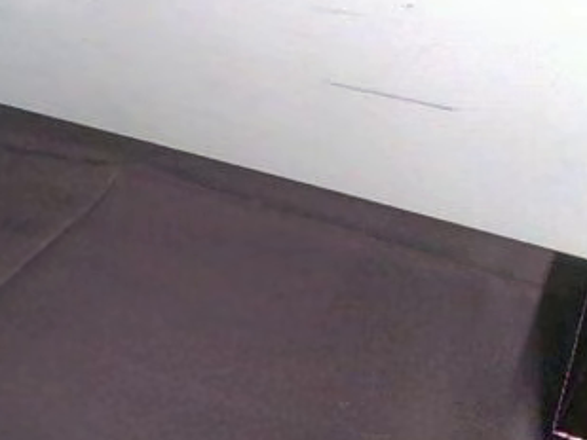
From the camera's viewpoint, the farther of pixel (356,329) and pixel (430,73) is pixel (430,73).
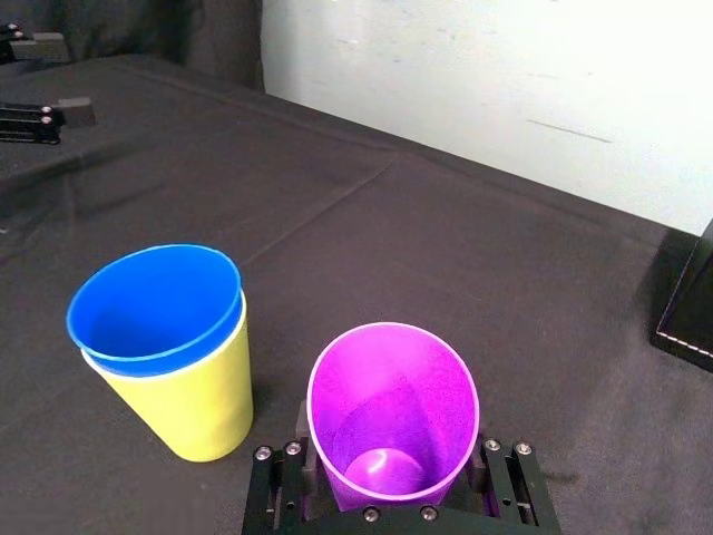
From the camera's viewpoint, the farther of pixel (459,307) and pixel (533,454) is pixel (459,307).
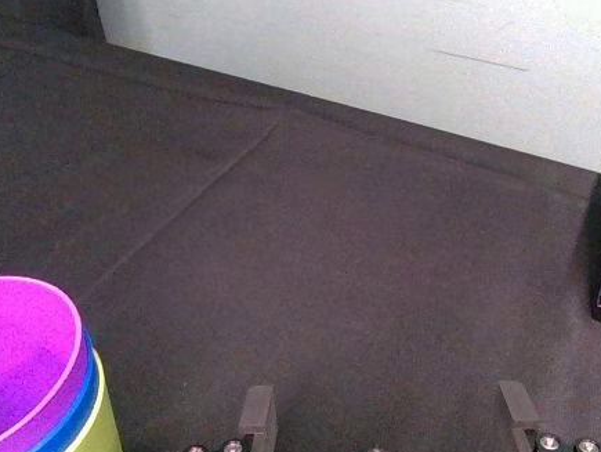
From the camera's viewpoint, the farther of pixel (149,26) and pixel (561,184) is pixel (149,26).
